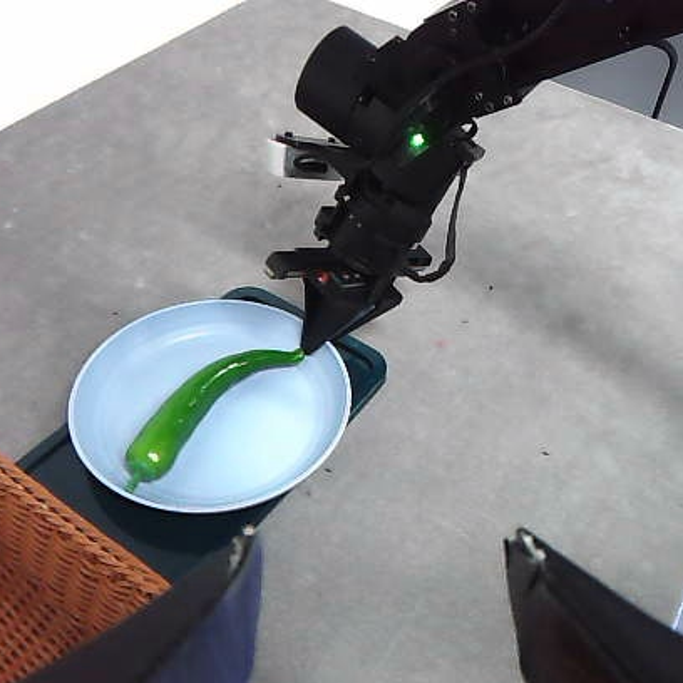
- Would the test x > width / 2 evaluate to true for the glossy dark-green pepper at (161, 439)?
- No.
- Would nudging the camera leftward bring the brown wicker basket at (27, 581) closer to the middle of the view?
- Yes.
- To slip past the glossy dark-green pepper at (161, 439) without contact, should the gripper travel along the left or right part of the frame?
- Right.
